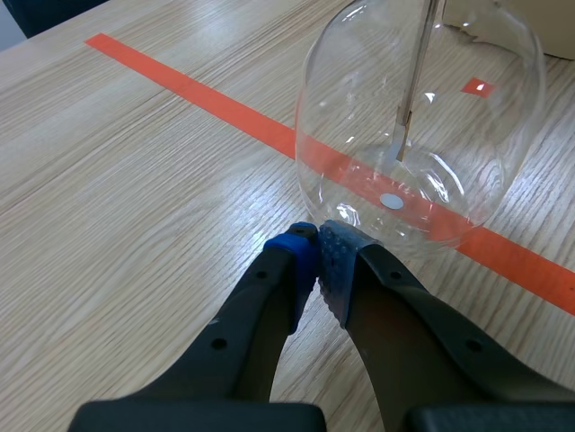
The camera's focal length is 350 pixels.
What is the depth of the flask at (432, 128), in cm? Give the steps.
Actual span ≈ 14.4 cm
Opposite edges: (296, 128), (538, 128)
Span in pixels = 538 - 296 = 242 px
Distance = focal length * actual span / span in pixels = 350 * 14.4 / 242 = 20.8 cm
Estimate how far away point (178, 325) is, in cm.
15.8
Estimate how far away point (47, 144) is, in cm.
24.6
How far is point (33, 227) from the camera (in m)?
0.202
